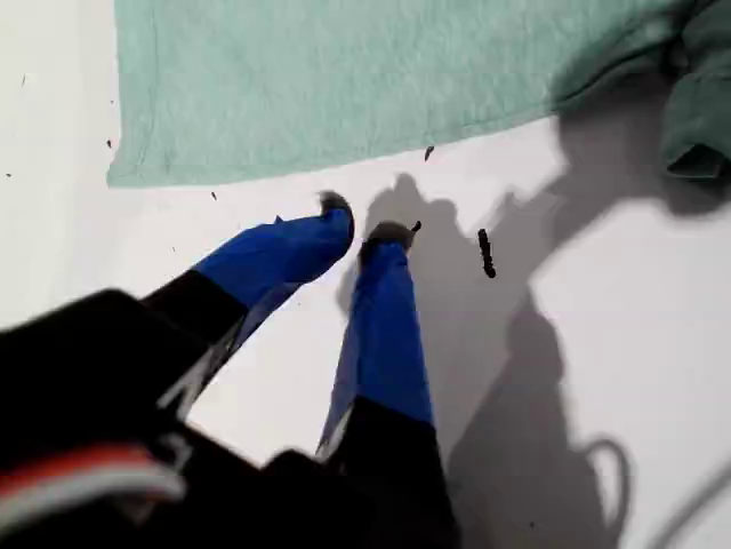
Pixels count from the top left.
Input: I want to know how far the surface at (656, 132) is from the point at pixel (344, 80). [mm] Roughly is fine. Digits only.
Output: 102
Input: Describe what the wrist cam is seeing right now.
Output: A gripper with blue-wrapped fingers and dark tips is over a white surface scattered with small dark bits. A light green piece of cloth lies across the top, and shadows fall over the right side. A blurry red and white cable shows at the lower left.
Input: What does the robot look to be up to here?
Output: It seems to be picking up small dark bits from the white surface, with one possibly at a fingertip.
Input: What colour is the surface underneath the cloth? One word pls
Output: White
Input: How far do you reckon the surface at (595, 312) is from the surface at (367, 106)? [mm] Roughly is fine. Digits only.
Output: 101
Input: What's the depth to the surface at (595, 312)? [mm] Roughly is fine. Digits only.
Output: 166
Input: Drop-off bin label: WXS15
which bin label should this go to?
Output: Bin WXS15
Input: How far back from the lens is the point at pixel (344, 80)? [mm] Roughly is fine. Digits only.
Output: 199
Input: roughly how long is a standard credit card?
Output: A standard credit card is about 85.6 mm long.
